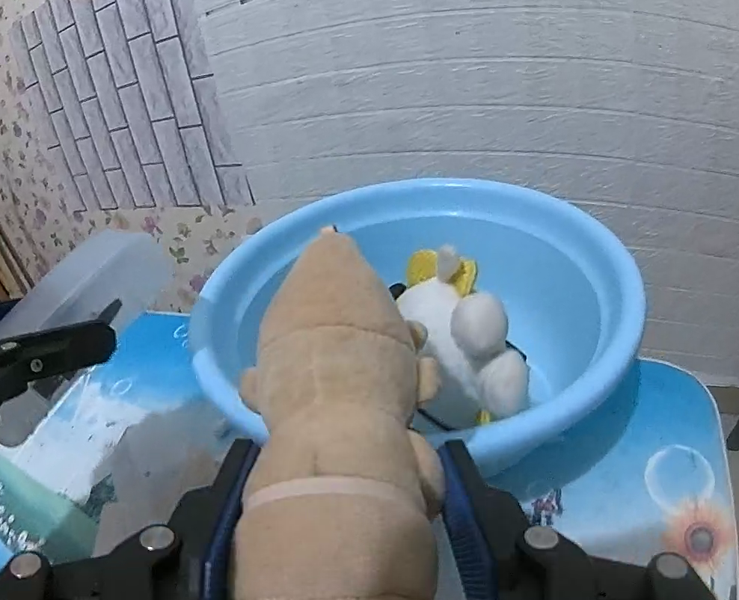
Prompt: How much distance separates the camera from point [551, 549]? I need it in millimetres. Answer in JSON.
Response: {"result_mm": 68}

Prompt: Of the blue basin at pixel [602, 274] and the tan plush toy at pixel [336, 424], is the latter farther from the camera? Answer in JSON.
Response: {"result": false}

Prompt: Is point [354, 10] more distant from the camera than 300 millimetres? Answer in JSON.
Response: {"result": true}

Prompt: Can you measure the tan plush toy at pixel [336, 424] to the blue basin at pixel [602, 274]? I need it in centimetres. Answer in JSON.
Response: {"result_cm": 21.2}

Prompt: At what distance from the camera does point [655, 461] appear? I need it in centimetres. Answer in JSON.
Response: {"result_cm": 22.6}

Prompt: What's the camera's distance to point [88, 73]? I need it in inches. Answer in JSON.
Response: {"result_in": 31.4}

